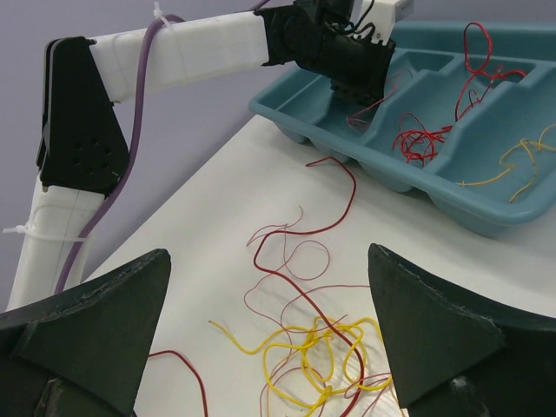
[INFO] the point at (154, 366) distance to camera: 446 mm
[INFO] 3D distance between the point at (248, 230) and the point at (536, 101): 429 mm
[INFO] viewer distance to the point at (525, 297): 317 mm
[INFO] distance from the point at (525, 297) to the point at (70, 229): 436 mm
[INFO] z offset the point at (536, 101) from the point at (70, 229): 102 mm
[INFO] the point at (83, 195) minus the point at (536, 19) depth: -172 mm
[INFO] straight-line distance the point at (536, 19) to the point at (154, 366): 724 mm
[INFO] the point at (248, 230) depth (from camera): 547 mm
